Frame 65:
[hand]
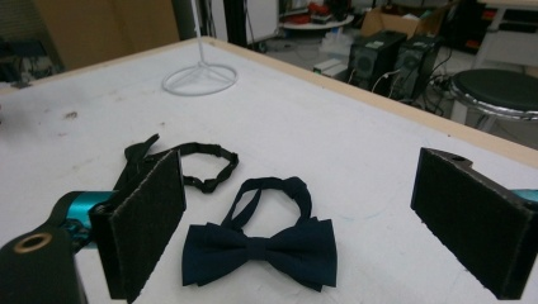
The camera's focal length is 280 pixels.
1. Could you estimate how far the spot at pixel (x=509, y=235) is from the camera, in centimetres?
about 6 centimetres
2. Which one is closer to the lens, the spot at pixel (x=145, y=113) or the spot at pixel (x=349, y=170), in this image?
the spot at pixel (x=349, y=170)
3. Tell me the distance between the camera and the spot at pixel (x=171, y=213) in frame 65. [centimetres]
about 9 centimetres
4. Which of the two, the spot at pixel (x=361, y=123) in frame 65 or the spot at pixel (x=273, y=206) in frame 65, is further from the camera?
the spot at pixel (x=361, y=123) in frame 65
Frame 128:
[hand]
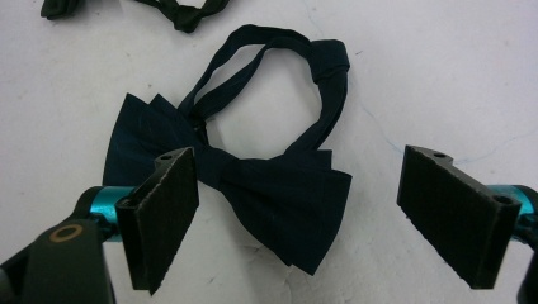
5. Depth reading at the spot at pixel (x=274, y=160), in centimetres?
about 11 centimetres
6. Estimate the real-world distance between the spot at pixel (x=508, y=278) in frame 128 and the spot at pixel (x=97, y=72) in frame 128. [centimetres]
about 24 centimetres
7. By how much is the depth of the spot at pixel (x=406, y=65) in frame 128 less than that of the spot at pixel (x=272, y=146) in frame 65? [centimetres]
20 centimetres
